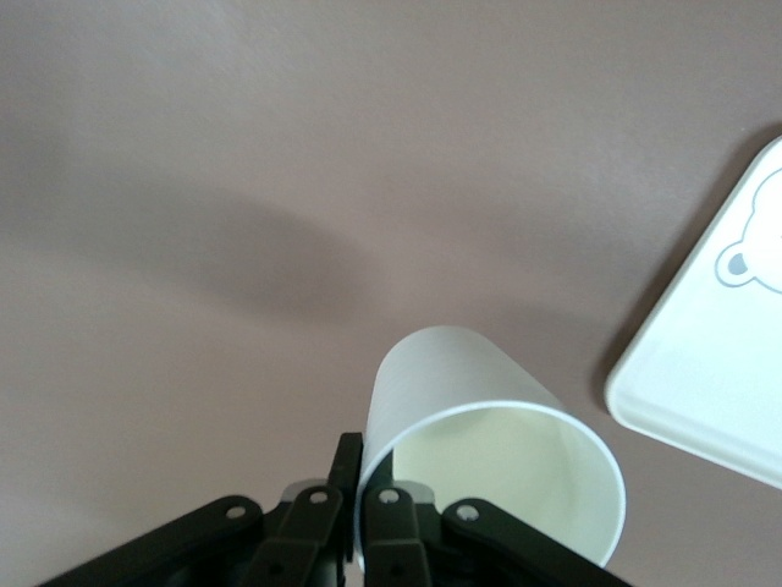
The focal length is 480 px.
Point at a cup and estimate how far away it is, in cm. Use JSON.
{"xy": [466, 422], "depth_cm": 21.2}
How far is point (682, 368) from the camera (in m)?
0.330
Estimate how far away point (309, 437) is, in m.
0.353
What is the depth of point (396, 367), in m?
0.176
